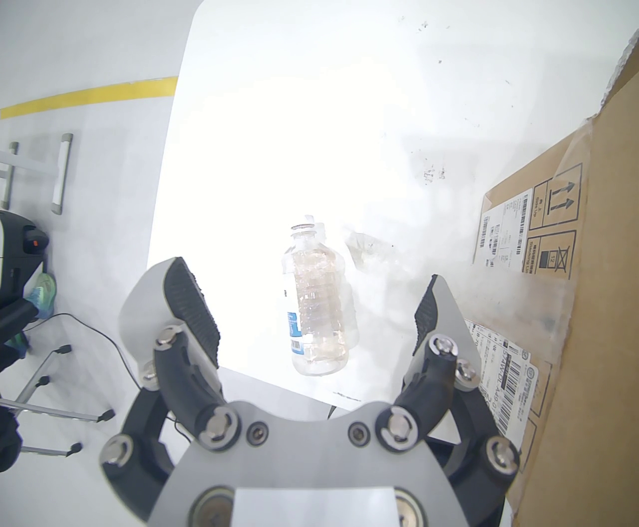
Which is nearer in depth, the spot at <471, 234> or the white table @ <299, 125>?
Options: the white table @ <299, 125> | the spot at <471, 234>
the spot at <471, 234>

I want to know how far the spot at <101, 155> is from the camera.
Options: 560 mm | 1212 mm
1212 mm

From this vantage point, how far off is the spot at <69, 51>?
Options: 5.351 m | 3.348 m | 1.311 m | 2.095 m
1.311 m

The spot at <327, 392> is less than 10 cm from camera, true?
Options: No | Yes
No

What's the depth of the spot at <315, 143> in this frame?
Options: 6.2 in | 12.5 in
12.5 in

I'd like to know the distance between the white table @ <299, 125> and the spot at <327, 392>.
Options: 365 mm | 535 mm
365 mm

